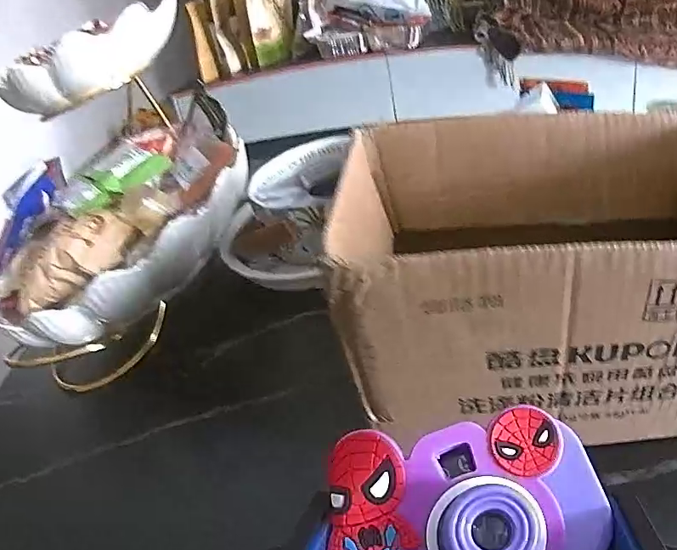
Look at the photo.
**What's the distance to the surface at (460, 478) from the camera position, in meters?**
0.098 meters

**Of the surface at (478, 302) and the surface at (333, 42), which one is farther from the camera?**
the surface at (333, 42)

**Distance of the surface at (183, 294) from the lens, in meters?**
0.523 meters

**The surface at (155, 252) is further than the surface at (167, 542) by how much, in meters?**
0.063 meters

**Tell me the distance from the viewpoint to the surface at (491, 121). Answer in meters.**
0.307 meters

**Q: distance between the surface at (491, 121) and the surface at (460, 478), in meters?**
0.259 meters

**Measure the straight-line distance from the surface at (155, 252) to the surface at (183, 294). Answer in meters.**
0.166 meters

